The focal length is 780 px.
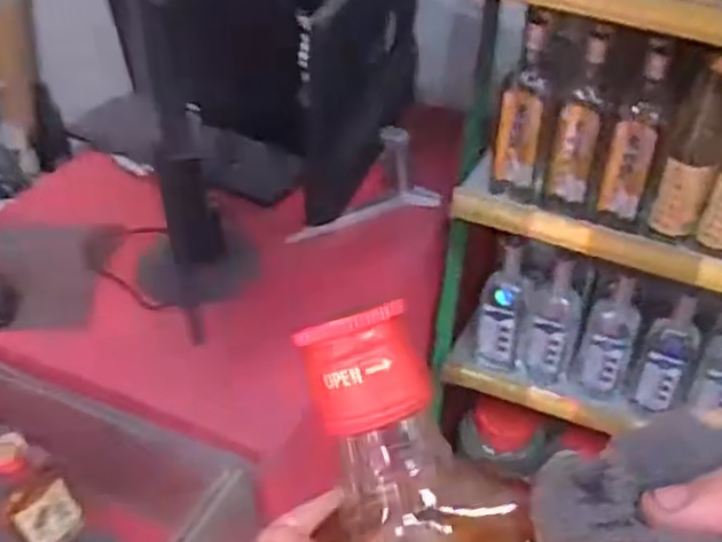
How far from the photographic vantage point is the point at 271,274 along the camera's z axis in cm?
118.4

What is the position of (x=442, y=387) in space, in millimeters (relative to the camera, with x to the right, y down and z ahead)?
(156, 220, 1425)

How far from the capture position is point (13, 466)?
767mm

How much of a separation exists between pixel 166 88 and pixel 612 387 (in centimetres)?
87.6

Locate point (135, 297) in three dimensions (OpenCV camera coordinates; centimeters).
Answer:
(-30.2, 4.2, 112.2)

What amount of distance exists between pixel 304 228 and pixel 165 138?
12.73 inches

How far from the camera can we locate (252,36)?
1259 millimetres

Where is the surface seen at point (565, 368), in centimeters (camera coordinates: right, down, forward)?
(35.4, 16.8, 129.2)

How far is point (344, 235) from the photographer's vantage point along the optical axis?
1.213 metres

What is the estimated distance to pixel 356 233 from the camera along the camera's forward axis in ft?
3.993

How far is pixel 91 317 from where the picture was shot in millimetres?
1115

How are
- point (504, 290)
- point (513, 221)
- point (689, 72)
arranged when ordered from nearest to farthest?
point (689, 72)
point (513, 221)
point (504, 290)

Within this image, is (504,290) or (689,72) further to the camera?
(504,290)

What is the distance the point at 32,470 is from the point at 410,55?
0.891m

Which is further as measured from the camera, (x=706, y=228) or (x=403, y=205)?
(x=403, y=205)

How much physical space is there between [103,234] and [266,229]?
0.218 meters

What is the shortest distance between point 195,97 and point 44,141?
36.84 inches

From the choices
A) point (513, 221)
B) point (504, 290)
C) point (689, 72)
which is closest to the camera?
point (689, 72)

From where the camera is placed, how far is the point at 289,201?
3.907 feet

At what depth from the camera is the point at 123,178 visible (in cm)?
134.4

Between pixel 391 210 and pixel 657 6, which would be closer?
pixel 657 6

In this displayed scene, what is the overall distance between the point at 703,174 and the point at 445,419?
2.292 ft

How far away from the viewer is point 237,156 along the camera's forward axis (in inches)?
45.79
